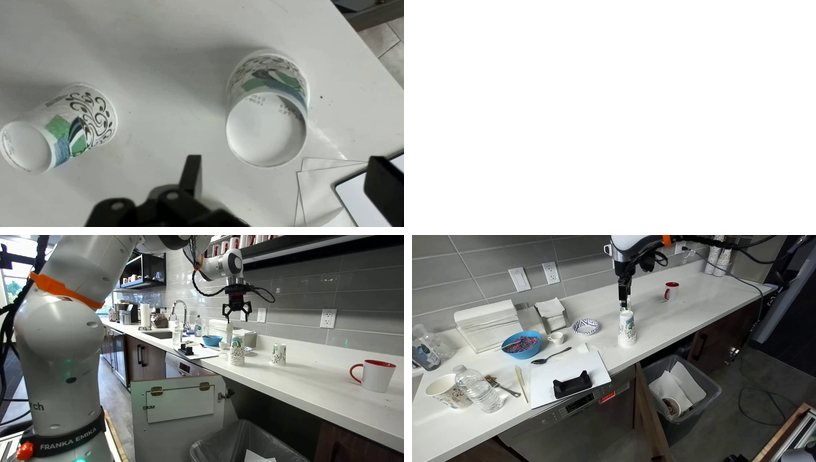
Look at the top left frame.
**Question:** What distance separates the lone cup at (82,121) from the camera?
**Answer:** 34.9 cm.

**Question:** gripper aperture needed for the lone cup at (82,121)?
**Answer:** 6.7 cm.

